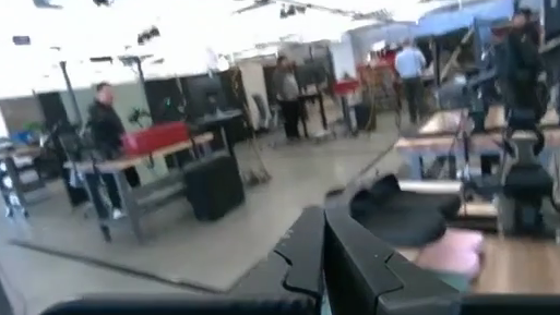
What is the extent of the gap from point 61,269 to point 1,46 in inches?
115.32

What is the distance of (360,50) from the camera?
17.706 ft

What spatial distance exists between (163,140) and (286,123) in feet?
7.972

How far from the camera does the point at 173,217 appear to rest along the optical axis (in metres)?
4.103

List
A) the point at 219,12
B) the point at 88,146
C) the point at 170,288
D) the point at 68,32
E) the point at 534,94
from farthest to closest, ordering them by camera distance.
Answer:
the point at 219,12 > the point at 68,32 > the point at 88,146 > the point at 170,288 > the point at 534,94

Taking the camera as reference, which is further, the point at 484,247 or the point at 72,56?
the point at 72,56

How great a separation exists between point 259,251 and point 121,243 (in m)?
1.597

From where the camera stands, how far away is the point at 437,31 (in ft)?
16.271

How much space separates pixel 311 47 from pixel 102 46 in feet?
9.521

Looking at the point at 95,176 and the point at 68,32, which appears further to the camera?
the point at 68,32

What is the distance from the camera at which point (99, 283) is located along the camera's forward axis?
2834 millimetres

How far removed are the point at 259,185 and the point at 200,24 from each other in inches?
95.29

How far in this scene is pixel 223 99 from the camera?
4904 millimetres

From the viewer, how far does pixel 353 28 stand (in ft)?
17.534

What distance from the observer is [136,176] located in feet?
12.268

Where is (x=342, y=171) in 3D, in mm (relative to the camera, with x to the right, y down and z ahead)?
(808, 184, 4546)

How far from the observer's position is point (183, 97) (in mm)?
4418

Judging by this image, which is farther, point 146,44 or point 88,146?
point 146,44

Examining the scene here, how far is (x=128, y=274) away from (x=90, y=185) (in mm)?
1240

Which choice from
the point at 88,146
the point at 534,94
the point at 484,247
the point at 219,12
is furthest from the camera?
the point at 219,12

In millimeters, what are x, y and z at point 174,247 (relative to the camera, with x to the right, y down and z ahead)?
(-962, 827, 3253)

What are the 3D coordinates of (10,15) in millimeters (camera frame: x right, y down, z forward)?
(-3168, -1670, 4300)

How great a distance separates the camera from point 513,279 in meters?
0.632
